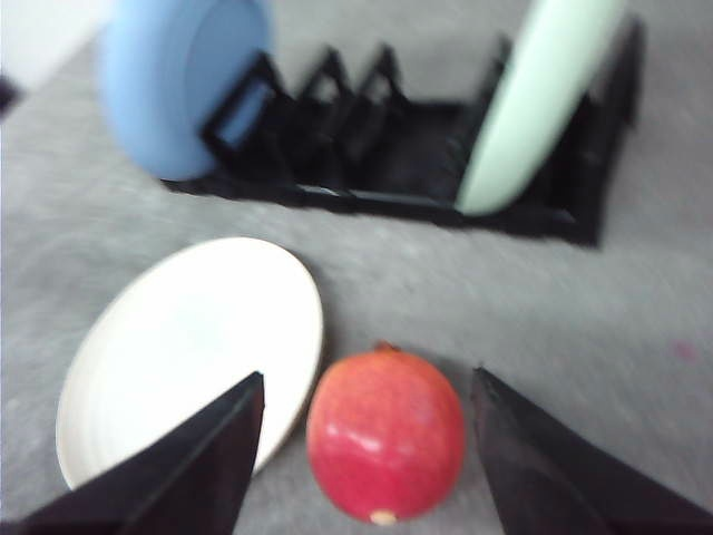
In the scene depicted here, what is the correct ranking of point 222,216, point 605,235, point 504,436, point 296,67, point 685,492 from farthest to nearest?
point 296,67, point 222,216, point 605,235, point 685,492, point 504,436

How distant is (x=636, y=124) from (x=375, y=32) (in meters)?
0.296

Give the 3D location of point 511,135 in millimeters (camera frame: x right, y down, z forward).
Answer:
(63, -56, 218)

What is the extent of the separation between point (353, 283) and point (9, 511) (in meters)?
0.294

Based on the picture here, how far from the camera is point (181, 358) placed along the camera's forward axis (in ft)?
1.237

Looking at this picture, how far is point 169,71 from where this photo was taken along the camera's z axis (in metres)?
0.358

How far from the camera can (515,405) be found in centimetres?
10.4

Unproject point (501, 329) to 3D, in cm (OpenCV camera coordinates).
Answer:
(8.0, 3.7, 29.9)

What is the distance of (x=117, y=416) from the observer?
36.3cm

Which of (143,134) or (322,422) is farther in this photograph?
(143,134)

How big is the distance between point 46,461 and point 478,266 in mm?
342

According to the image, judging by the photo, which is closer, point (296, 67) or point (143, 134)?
point (143, 134)

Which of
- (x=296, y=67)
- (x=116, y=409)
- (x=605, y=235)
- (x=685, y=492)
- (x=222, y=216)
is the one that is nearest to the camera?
(x=685, y=492)

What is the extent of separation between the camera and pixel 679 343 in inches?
10.27

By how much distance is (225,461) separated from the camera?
0.097m

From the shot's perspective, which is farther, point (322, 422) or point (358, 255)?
point (358, 255)

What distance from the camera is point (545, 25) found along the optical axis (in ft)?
0.624

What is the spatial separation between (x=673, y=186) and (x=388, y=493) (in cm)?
25.1

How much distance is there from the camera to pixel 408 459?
0.706 feet

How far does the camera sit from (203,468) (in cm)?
8.7

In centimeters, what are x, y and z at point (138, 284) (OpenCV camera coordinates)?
(-18.1, 1.5, 40.3)

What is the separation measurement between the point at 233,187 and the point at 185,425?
0.373m

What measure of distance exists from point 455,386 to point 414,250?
105 mm
